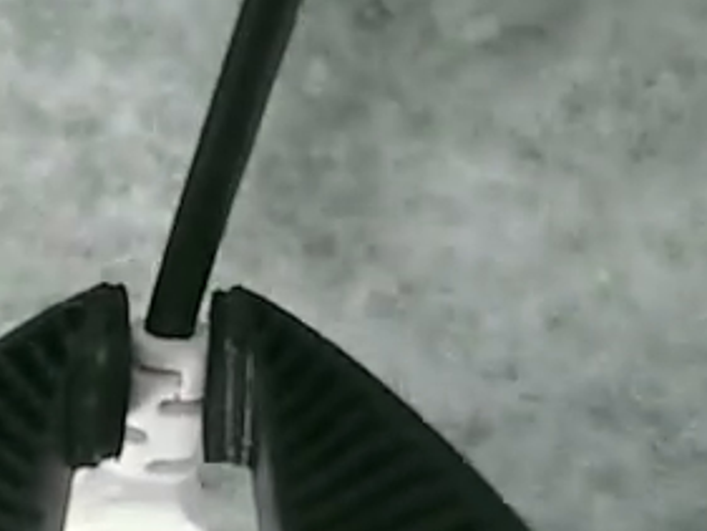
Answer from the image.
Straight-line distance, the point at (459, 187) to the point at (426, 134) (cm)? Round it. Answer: 1 cm
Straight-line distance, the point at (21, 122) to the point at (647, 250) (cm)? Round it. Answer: 9 cm
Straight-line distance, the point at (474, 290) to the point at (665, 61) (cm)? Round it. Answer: 5 cm
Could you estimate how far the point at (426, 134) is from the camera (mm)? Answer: Close to 160 mm.
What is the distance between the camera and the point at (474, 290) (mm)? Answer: The camera is 182 mm from the point at (474, 290).
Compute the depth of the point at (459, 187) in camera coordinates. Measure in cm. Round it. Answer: 17 cm from the camera.
